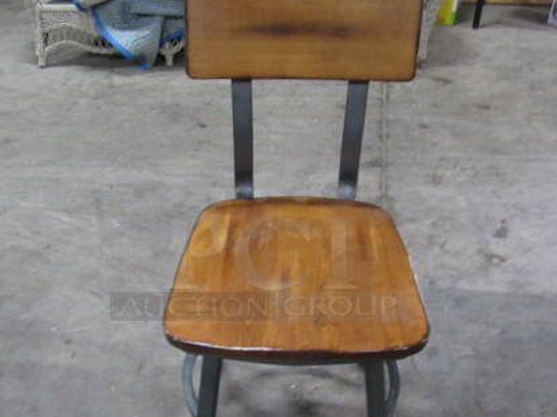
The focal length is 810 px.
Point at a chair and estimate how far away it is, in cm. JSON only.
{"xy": [296, 239], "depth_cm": 135.3}
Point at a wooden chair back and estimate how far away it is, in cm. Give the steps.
Location: (301, 31)
Endpoints: (186, 31), (417, 31)
Apparent size = 417 − 186 = 231 px
Physical size ≈ 39.8 cm
Depth = focal length × physical size ÷ apparent size = 810 × 39.8 ÷ 231 = 139.6 cm
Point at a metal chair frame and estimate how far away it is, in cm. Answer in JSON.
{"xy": [212, 364], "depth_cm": 130.2}
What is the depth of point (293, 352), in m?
1.15
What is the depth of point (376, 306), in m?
1.21
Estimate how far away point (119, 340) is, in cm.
180.6
